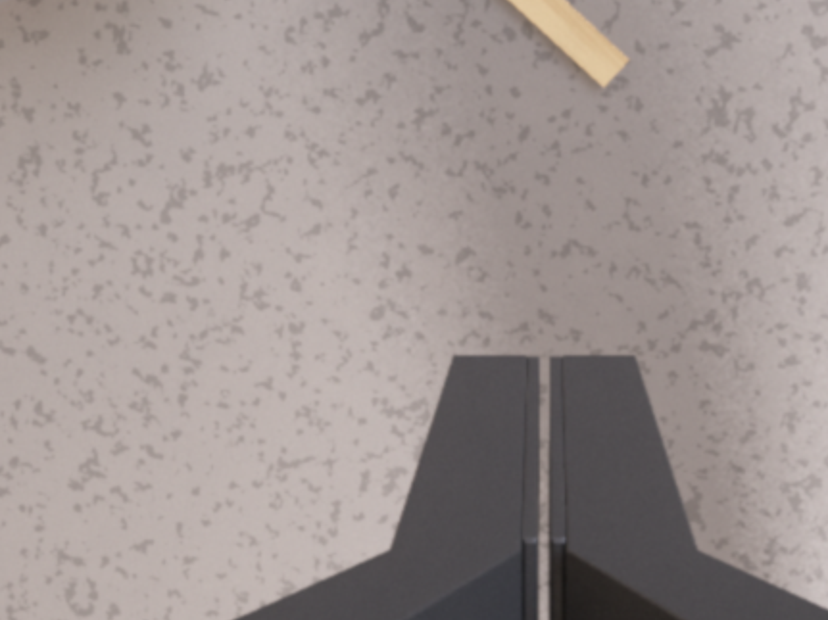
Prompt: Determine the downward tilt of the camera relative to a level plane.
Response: approximately 69 degrees

